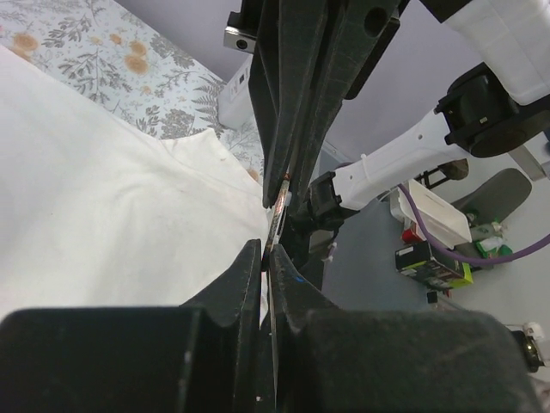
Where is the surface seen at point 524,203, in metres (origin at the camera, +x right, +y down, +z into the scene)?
(1.705, -0.041, 2.214)

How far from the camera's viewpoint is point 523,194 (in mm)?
2082

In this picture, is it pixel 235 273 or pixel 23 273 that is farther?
pixel 23 273

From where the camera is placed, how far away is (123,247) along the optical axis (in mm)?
447

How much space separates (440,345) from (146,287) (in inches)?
18.07

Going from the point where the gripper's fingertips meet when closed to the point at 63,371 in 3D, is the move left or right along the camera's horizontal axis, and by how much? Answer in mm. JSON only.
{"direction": "left", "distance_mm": 17}

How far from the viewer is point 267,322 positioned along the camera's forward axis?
1.761ft

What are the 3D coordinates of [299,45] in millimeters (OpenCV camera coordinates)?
(12, -61, 125)

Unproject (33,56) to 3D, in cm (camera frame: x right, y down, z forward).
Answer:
(-33.7, -21.9, 47.6)

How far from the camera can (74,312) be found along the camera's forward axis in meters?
0.034

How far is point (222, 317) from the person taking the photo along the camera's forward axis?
0.070 meters

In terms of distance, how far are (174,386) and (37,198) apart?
1.511 feet

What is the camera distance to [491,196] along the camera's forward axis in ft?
6.647

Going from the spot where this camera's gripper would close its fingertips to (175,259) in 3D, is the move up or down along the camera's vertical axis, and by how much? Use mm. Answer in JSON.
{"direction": "down", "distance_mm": 54}

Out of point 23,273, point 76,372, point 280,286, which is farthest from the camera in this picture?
point 23,273

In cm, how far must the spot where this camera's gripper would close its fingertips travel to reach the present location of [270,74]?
7.9

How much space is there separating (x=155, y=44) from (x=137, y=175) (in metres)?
0.296

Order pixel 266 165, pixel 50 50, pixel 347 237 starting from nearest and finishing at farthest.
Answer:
pixel 266 165, pixel 50 50, pixel 347 237

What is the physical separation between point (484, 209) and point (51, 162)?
2.301m

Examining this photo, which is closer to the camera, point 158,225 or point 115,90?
point 158,225

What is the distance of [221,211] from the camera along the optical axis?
0.564m

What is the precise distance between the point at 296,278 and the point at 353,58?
3.40 inches

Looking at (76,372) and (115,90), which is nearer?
(76,372)

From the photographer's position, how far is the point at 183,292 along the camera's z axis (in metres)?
0.474

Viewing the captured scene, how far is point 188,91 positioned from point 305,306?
2.074ft

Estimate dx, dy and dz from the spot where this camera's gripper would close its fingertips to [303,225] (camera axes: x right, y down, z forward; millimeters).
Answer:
(68, 12, 485)

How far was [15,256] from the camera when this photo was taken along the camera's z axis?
37.1 cm
